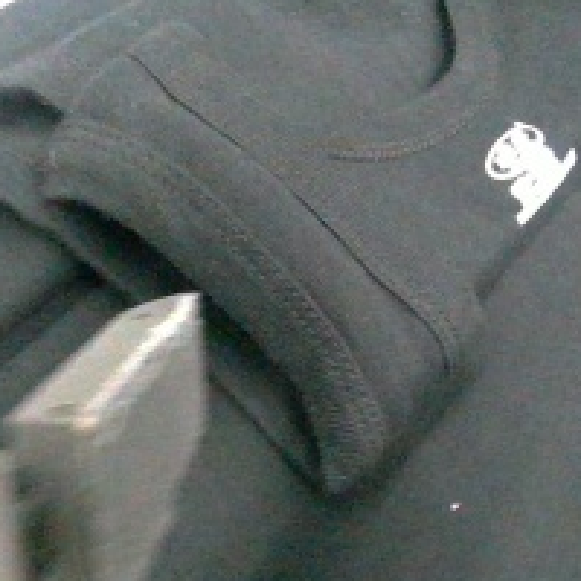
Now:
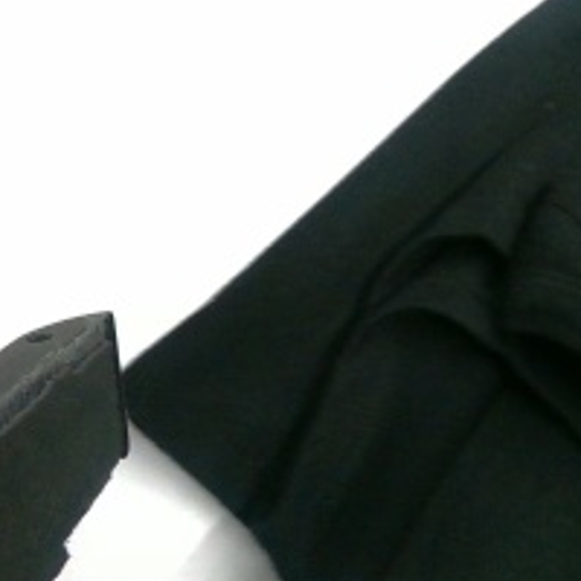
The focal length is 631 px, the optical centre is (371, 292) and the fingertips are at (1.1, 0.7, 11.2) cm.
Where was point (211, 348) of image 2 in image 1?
out of view
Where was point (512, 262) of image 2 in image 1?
[61, 118]
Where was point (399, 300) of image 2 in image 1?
out of view
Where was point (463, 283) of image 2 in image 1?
[2, 142]
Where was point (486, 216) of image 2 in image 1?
[44, 67]
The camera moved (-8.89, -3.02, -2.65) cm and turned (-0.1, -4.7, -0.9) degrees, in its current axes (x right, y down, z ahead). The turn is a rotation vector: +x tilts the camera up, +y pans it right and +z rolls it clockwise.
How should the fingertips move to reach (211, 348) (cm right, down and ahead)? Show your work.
Match in image 1: out of view, so can't triangulate
Estimated depth ≈ 16.0 cm
Right of the camera = (x - centre x) · depth / focal length = (211 - 371) · 16.0 / 631 = -4.1 cm
Down from the camera = (y - centre y) · depth / focal length = (348 - 292) · 16.0 / 631 = 1.4 cm
Offset = (right, down, depth) - fingertips = (-4.1, 1.4, 16.0) - (1.1, 0.7, 11.2) = (-5.2, 0.7, 4.8) cm
Would closing now pinch that exact spot? no
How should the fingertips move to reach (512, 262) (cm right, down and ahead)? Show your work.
Match in image 1: (61, 118)
Lens distortion: small
Without the rotation = (61, 118) rotated by (0.1, 4.7, 0.9) degrees = (125, 119)
Shift in x = 125 - 512 = -387 px
Pixels from centre = 125 - 371 = -246 px
Depth = (focal length · move right - pixels from centre · move ahead) / shift = (631 · (-8.89) - (-246) · (-2.65)) / (-387) = (-5609.59 - 651.9) / (-387) = -6261.49 / (-387) = 16.2 cm
Right of the camera = (x - centre x) · depth / focal length = (512 - 371) · 16.2 / 631 = 3.6 cm
Down from the camera = (y - centre y) · depth / focal length = (262 - 292) · 16.2 / 631 = -0.8 cm
Offset = (right, down, depth) - fingertips = (3.6, -0.8, 16.2) - (1.1, 0.7, 11.2) = (2.5, -1.5, 5.0) cm
Would closing now pinch that exact spot? no
